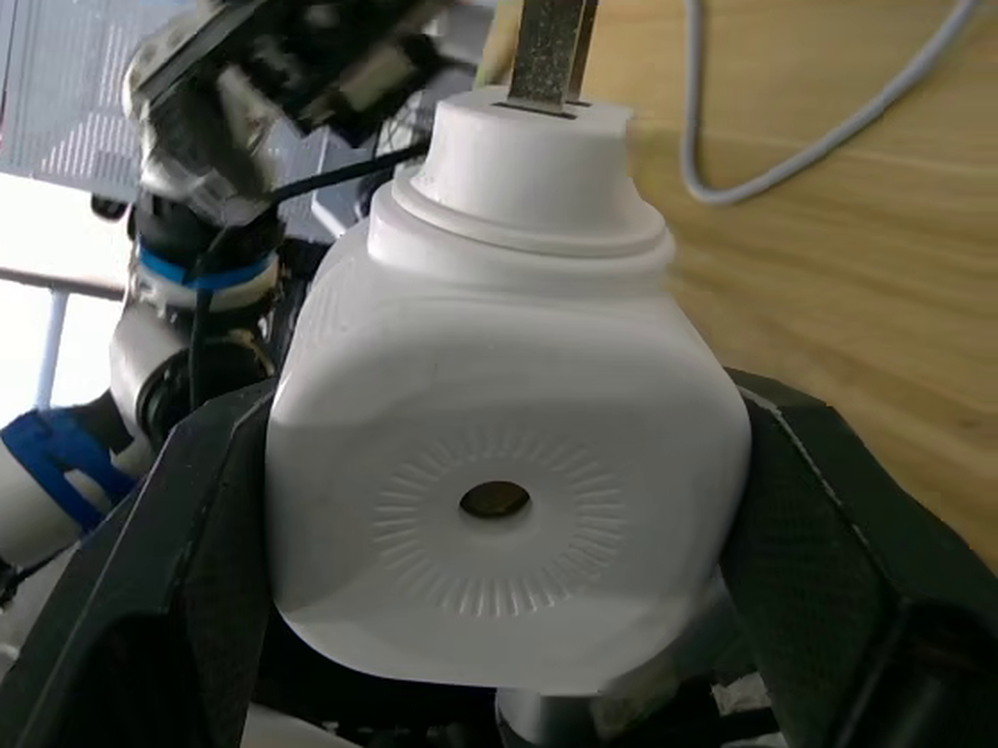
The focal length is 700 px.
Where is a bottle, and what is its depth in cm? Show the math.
Location: (510, 435)
Edges: (289, 360), (748, 426)
Size in pixels = √((748 - 289)² + (426 - 360)²) = 464 px
Actual size ≈ 5.2 cm
Depth = focal length · actual size / size in pixels = 700 · 5.2 / 464 = 7.8 cm
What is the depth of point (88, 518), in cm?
31.6
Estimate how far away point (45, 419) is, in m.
0.321
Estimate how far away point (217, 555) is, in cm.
6.7
